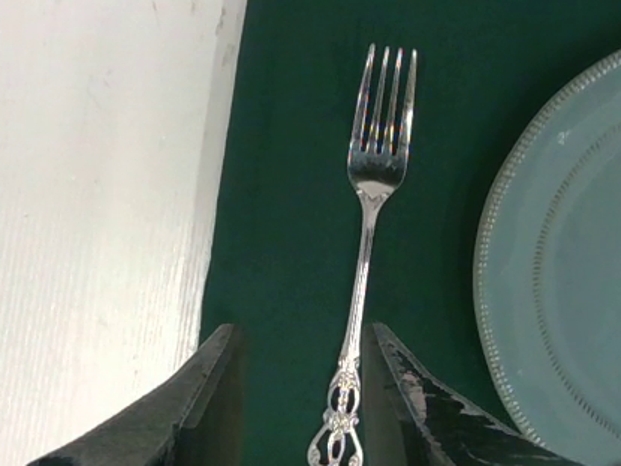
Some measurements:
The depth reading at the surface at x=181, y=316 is thirty-one centimetres.
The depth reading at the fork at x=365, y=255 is thirty centimetres.
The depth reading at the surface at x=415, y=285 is thirty centimetres.
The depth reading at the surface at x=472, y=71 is thirty centimetres.
